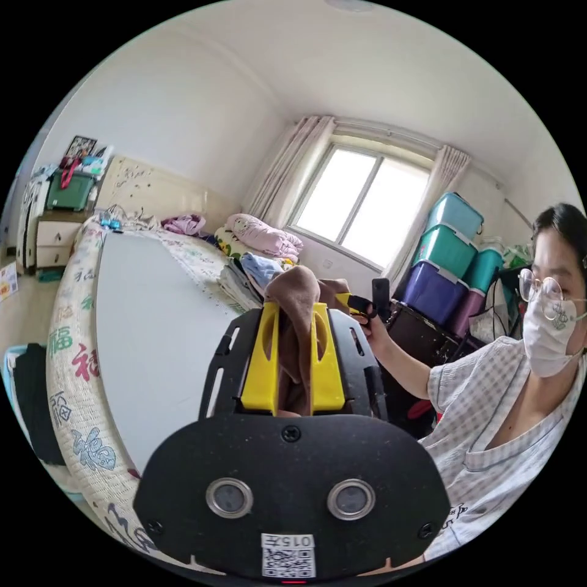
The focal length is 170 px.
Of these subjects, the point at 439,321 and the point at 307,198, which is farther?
the point at 307,198

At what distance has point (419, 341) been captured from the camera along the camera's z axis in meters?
1.085

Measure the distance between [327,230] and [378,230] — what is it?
2.342 ft

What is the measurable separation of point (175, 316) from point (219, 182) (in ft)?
8.019

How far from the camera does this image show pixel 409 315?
3.669ft

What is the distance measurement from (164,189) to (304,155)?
6.484ft

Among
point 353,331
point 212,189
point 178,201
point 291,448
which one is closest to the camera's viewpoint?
point 291,448

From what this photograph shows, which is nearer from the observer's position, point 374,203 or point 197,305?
point 197,305

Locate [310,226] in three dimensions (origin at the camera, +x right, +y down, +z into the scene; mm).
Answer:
(225, -1091, 2430)

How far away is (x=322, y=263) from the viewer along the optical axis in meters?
2.130

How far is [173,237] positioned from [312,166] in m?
2.165

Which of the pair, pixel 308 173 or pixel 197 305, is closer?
pixel 197 305

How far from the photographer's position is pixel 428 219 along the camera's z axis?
131.4 cm

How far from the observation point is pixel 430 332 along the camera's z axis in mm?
1049

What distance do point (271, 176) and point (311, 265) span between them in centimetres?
156.2

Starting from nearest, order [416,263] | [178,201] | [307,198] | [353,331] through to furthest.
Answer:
[353,331]
[416,263]
[178,201]
[307,198]

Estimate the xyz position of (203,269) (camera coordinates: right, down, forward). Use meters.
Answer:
(-0.640, -0.207, 1.072)

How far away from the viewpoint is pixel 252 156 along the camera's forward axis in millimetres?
2133

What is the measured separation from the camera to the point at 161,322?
45.4 centimetres

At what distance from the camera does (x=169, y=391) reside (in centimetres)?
25.9

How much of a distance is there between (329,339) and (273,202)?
2625mm

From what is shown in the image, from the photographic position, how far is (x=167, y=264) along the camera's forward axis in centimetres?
85.5

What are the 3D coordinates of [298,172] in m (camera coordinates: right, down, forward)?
(0.039, -1.811, 2.047)
